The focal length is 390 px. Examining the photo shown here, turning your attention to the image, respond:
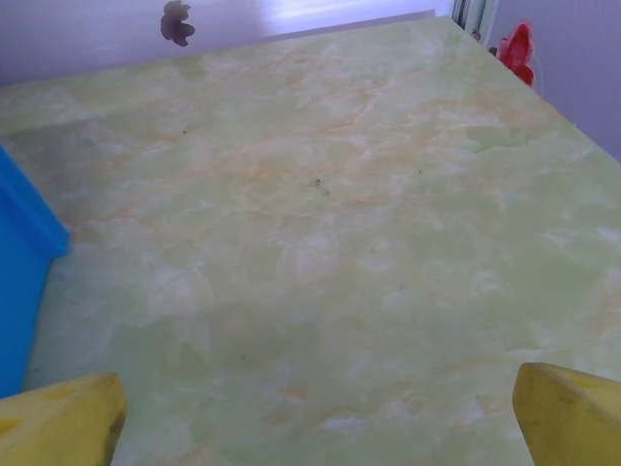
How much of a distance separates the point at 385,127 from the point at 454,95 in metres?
0.070

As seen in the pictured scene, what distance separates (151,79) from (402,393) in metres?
0.341

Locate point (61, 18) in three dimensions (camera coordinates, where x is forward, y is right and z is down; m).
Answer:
(0.362, -0.232, -0.200)

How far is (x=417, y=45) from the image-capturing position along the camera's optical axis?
0.365 metres

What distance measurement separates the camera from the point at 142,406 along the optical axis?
0.166 m

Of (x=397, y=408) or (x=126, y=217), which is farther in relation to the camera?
(x=126, y=217)

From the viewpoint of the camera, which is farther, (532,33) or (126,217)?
(532,33)

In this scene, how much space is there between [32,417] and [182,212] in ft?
0.591

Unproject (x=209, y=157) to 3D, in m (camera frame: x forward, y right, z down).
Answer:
(0.276, -0.071, -0.053)

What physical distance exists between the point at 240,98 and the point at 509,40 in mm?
294

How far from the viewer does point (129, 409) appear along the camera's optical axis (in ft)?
0.543

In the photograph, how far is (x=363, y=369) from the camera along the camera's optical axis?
17.0 cm

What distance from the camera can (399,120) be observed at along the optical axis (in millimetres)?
289

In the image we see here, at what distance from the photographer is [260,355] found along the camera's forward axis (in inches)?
6.99

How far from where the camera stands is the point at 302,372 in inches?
6.73

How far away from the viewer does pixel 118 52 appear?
392 millimetres

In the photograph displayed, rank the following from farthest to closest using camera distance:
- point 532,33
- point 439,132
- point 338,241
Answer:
point 532,33 → point 439,132 → point 338,241

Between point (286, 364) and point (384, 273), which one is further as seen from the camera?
point (384, 273)

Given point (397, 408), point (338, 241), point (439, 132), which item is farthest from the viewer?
point (439, 132)

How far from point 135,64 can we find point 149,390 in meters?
0.329

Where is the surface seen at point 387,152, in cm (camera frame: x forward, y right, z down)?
(26.5, 5.2, -5.4)

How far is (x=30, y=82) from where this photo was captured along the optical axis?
392 mm

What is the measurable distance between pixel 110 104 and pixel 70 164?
0.265 ft
